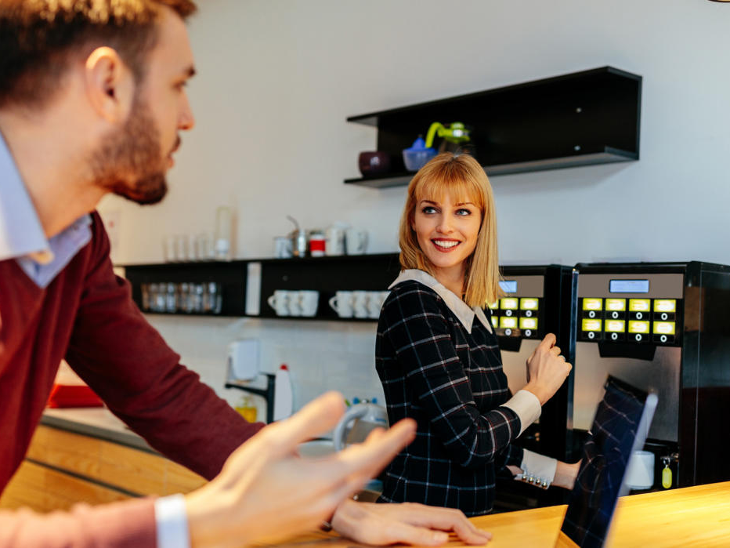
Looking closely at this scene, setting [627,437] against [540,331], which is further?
[540,331]

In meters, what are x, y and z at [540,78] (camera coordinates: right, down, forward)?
(0.64, -0.71, 3.06)

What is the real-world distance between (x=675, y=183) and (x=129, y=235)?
11.6ft

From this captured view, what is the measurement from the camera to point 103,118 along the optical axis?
0.84m

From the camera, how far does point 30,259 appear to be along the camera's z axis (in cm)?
88

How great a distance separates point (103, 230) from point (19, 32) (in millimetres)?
372

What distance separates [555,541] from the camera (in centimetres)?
118

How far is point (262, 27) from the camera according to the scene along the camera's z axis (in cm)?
436

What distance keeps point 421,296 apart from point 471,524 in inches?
25.9

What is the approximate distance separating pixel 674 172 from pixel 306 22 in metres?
2.10

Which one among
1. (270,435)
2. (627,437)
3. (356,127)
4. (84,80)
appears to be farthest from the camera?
(356,127)

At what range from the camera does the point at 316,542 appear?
3.63 ft

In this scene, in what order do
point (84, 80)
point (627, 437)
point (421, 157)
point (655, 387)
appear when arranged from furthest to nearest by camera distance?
point (421, 157) > point (655, 387) > point (627, 437) > point (84, 80)

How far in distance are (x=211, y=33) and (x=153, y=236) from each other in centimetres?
123

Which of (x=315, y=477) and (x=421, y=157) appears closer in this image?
(x=315, y=477)

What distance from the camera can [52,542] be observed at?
2.11 feet

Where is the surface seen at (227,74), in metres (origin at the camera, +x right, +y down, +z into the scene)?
(-0.74, -1.08, 4.58)

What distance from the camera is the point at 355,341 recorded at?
373cm

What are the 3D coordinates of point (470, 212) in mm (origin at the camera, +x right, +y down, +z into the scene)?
(240, -139, 1922)

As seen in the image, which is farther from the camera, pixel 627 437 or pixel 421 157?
pixel 421 157

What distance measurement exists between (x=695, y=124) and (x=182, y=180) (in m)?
3.04

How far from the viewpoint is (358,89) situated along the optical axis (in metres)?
3.79

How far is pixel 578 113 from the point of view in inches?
115
